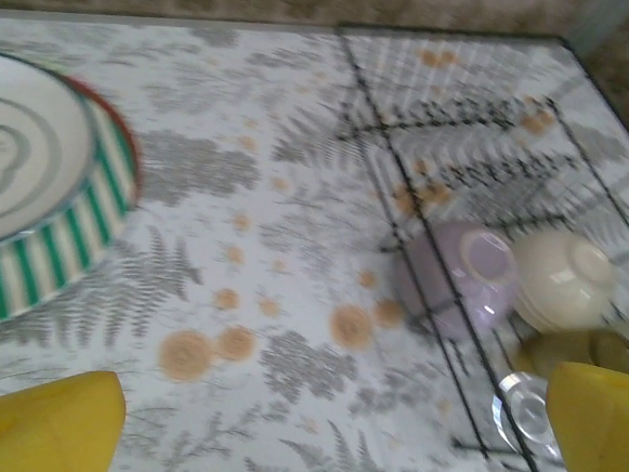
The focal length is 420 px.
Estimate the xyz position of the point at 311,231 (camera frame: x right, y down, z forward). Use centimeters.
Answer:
(-0.3, -0.5, 42.7)

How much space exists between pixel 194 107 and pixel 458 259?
0.312m

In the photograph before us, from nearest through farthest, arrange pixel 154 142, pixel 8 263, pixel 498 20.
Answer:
pixel 8 263
pixel 154 142
pixel 498 20

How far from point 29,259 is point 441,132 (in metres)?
0.472

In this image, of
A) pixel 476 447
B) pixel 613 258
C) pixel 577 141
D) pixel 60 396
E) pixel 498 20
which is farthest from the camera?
pixel 498 20

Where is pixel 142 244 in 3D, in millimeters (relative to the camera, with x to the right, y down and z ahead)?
(-151, 7, 372)

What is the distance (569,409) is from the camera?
8.4 centimetres

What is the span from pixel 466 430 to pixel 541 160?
0.398 metres

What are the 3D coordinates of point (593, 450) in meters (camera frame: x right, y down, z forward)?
(0.053, 0.040, 0.078)

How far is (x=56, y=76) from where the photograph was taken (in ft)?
1.249

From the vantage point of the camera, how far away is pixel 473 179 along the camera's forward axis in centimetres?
53.0

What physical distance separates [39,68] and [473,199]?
473 millimetres

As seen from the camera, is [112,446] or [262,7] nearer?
[112,446]

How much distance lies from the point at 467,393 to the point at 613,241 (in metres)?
0.336

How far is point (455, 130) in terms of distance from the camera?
56.3 centimetres

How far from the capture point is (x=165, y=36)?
0.488m

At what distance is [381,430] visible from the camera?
0.358 meters

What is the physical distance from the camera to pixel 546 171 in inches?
22.75

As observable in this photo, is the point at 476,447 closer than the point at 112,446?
No

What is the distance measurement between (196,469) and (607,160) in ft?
2.283

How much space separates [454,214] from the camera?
1.616 feet

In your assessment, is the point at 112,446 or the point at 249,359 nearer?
the point at 112,446

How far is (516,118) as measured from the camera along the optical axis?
2.021 feet
